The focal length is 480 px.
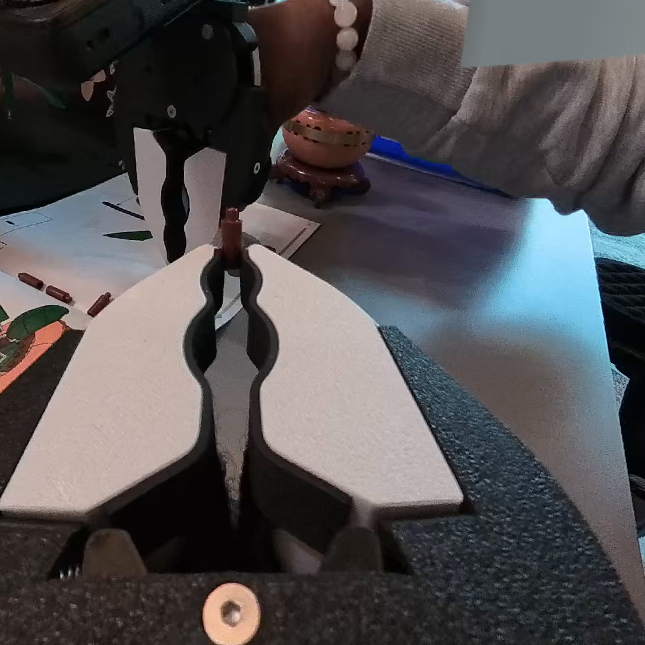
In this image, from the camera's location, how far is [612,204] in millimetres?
351

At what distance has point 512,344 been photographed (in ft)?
1.035

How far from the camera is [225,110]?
0.209 meters

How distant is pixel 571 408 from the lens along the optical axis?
0.281 meters

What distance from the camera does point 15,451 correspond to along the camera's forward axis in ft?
0.216

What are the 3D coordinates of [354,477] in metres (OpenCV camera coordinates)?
(0.003, 0.021, 0.071)

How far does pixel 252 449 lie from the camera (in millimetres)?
77

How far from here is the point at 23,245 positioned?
272mm

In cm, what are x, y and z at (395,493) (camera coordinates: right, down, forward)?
(0.9, 2.3, 7.0)

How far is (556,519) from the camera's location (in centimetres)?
7.1

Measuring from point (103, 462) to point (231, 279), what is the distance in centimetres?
23.3

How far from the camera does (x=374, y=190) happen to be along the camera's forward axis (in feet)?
1.517

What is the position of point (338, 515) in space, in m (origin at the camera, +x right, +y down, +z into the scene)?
(0.001, 0.026, 0.069)
